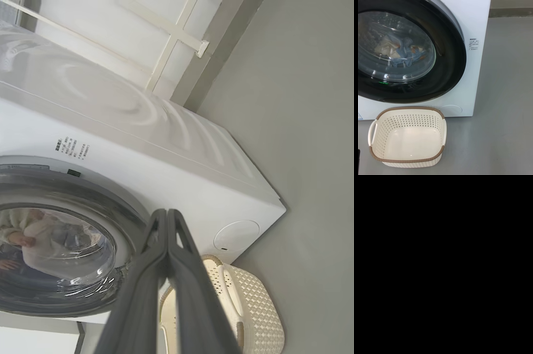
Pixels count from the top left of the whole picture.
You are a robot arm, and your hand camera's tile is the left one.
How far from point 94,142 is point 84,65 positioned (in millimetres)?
315

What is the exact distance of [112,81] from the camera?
57.3 cm

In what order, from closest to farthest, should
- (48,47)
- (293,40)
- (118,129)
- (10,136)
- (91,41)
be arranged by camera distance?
(10,136) → (118,129) → (48,47) → (293,40) → (91,41)

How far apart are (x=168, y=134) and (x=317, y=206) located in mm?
323

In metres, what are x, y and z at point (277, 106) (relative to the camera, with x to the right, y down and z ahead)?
(0.269, -0.187, 0.661)

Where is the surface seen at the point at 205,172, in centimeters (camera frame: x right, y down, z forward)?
(5.2, -0.7, 44.3)

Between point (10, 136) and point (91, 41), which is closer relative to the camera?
point (10, 136)

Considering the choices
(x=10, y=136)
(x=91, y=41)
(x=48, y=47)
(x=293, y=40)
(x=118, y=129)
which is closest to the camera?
(x=10, y=136)

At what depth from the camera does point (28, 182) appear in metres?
0.318

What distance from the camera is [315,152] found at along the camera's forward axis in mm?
520

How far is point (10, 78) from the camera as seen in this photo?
0.342m

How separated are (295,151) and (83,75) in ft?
1.649

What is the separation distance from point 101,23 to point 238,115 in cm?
68.2

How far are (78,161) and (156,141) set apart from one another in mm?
145

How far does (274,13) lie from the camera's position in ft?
2.643

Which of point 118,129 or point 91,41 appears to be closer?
point 118,129

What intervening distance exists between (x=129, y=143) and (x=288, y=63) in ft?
1.793

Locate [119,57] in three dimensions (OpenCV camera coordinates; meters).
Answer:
(-0.251, -0.524, 1.031)

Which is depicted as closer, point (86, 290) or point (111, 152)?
point (111, 152)

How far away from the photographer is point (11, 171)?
314mm

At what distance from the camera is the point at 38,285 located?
546 millimetres

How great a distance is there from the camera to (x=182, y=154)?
0.448 meters

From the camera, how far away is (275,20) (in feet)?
2.600
